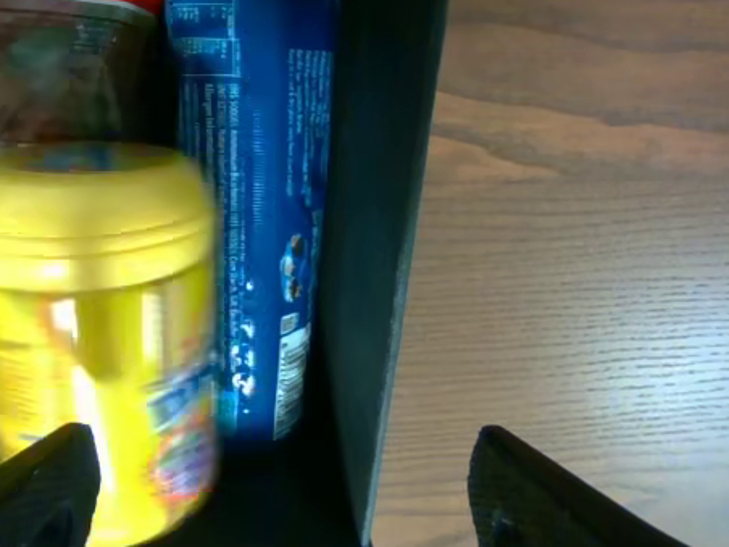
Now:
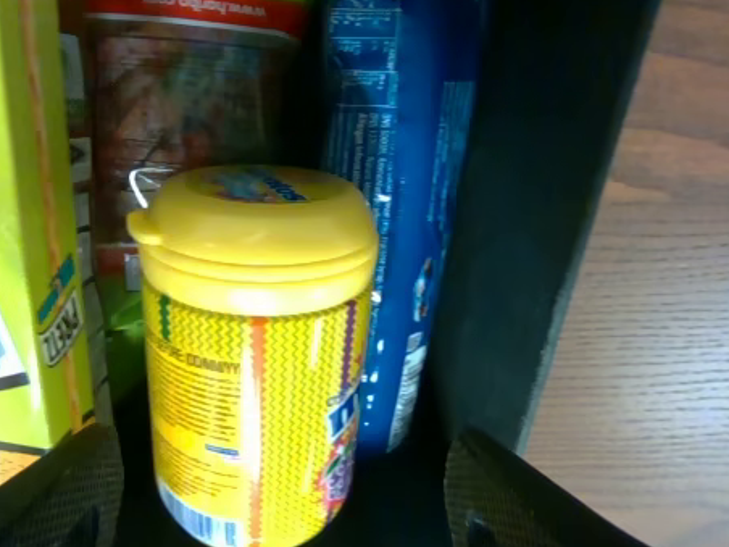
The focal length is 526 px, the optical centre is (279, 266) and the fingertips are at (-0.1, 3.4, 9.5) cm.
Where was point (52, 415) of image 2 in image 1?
out of view
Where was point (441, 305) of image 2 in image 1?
[320, 286]
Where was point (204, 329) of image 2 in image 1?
[17, 311]
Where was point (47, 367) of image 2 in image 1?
out of view
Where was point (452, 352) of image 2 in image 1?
[335, 334]
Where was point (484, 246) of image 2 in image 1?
[348, 219]
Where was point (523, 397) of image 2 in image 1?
[381, 371]
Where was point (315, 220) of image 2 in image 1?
[127, 189]
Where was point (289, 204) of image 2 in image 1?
[99, 169]
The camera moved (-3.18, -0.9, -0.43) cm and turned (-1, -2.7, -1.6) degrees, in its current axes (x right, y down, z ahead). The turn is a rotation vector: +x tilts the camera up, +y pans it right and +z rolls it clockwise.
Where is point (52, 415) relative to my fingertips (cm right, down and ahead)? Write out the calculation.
Match in image 1: out of view, so can't triangulate
Depth ≈ 10.8 cm
Right of the camera = (x − centre x) × depth / focal length = (52 − 279) × 10.8 / 526 = -4.7 cm
Down from the camera = (y − centre y) × depth / focal length = (415 − 266) × 10.8 / 526 = 3.1 cm
From the fingertips = (right, down, depth) − fingertips = (-4.7, 3.1, 10.8) − (-0.1, 3.4, 9.5) = (-4.6, -0.3, 1.3) cm
Between the fingers? maybe
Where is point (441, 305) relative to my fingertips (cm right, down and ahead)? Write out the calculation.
Match in image 1: (320, 286)
Lens distortion: small
With the camera's turn undone = (320, 286) rotated by (1, 2.7, 1.6) degrees = (345, 278)
Shift in x = 345 − 441 = -96 px
Pixels from centre = 345 − 279 = 66 px
Depth = (focal length × move right − pixels from centre × move ahead) / shift = (526 × (-3.18) − 66 × (-0.43)) / (-96) = (-1672.68 − (-28.38)) / (-96) = -1644.3 / (-96) = 17.1 cm
Right of the camera = (x − centre x) × depth / focal length = (441 − 279) × 17.1 / 526 = 5.3 cm
Down from the camera = (y − centre y) × depth / focal length = (305 − 266) × 17.1 / 526 = 1.3 cm
From the fingertips = (right, down, depth) − fingertips = (5.3, 1.3, 17.1) − (-0.1, 3.4, 9.5) = (5.4, -2.1, 7.6) cm
Between the fingers? no
